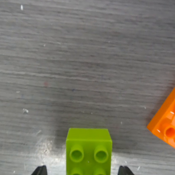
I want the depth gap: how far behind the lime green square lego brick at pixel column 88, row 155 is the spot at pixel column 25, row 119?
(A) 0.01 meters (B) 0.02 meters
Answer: B
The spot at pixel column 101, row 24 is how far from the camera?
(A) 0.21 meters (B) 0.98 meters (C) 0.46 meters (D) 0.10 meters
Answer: D
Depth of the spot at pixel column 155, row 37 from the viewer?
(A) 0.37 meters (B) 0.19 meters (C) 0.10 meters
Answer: C
